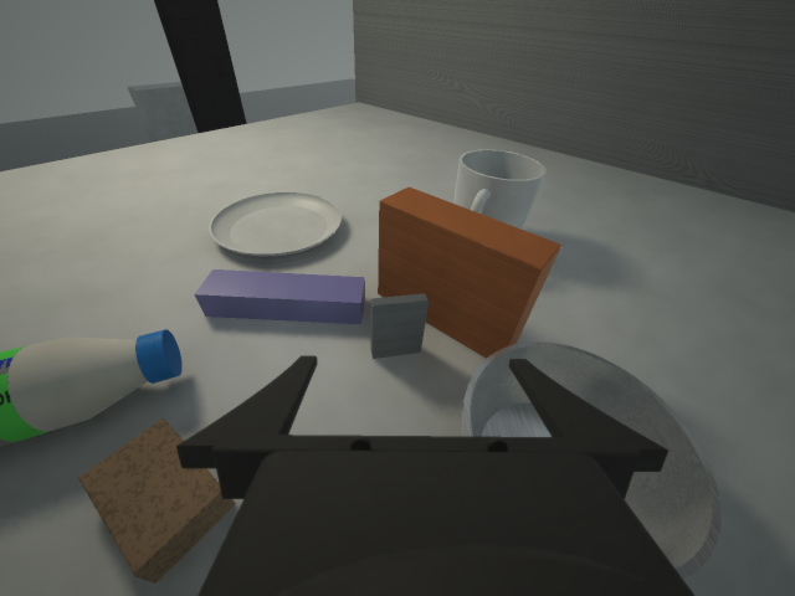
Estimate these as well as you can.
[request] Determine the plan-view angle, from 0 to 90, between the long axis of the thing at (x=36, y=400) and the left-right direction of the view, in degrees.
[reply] 25°
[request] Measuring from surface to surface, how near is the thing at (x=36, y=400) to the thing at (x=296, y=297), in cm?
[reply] 4.1 centimetres
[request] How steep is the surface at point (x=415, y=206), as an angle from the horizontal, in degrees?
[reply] 1°
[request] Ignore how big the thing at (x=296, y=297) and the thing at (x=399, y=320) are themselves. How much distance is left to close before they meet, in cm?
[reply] 2.8 centimetres
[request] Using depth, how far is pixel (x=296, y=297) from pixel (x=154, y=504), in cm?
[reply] 14.0 centimetres
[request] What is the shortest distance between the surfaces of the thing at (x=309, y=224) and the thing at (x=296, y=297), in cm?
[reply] 3.8 centimetres
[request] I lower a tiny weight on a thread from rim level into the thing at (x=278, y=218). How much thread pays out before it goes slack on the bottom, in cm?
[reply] 1.1 centimetres
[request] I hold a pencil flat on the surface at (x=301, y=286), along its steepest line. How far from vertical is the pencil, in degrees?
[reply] 90°
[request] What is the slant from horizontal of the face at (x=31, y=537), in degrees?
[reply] 0°
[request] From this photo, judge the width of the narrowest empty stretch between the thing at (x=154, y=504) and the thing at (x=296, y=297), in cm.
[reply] 9.4 centimetres
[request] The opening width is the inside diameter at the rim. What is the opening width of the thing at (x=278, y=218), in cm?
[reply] 13.1 centimetres
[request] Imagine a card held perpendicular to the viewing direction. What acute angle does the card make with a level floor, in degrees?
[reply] 48°
